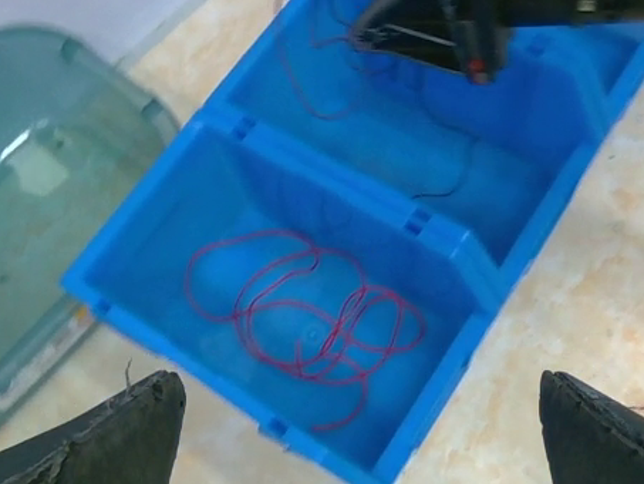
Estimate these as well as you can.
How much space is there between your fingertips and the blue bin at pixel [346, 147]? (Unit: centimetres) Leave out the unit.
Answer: 40.2
